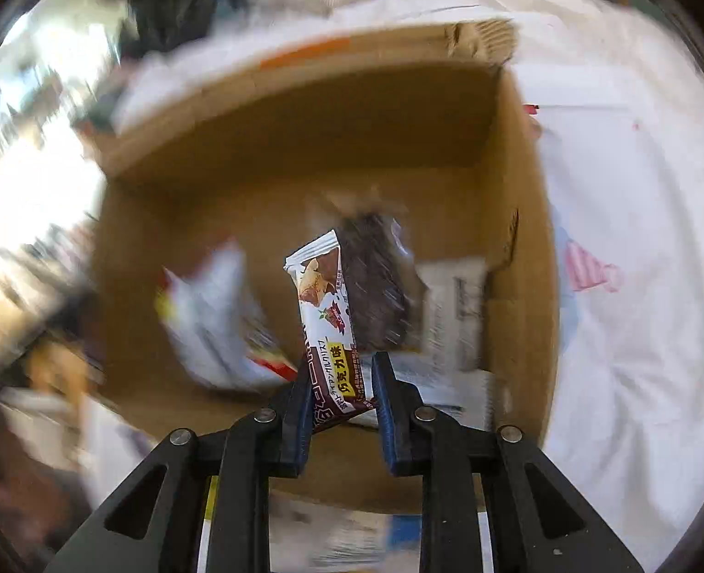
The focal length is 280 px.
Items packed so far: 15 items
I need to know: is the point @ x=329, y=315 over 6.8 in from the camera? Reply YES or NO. NO
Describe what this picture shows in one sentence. A black gripper holds a brown and white wrapped snack over an open cardboard box with several other packets inside, with white cloth around it.
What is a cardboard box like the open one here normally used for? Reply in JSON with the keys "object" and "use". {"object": "cardboard box", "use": "storing and carrying things"}
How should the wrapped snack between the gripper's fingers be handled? Grip it gently to avoid crushing it.
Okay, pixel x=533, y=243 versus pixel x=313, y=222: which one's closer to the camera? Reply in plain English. In this photo, of pixel x=533, y=243 and pixel x=313, y=222, the one closer to the camera is pixel x=533, y=243.
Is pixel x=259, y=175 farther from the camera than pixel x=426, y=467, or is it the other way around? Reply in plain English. Seen from the camera, of pixel x=259, y=175 and pixel x=426, y=467 the further one is pixel x=259, y=175.
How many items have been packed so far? 15 items
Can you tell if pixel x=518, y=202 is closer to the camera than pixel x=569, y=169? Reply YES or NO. YES
